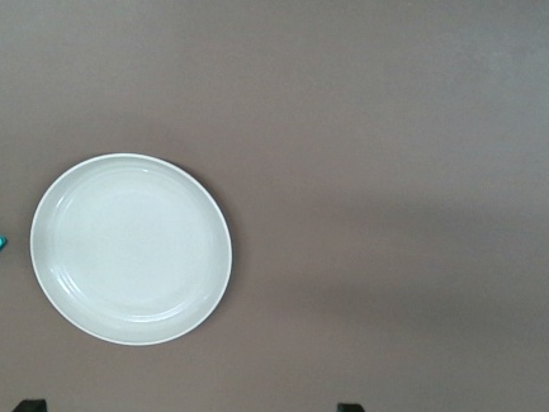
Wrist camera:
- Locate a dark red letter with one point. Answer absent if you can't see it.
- absent
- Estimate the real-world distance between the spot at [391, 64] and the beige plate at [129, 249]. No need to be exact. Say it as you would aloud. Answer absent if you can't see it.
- three hundred eight millimetres
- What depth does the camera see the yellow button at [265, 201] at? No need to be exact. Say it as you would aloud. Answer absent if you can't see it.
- absent
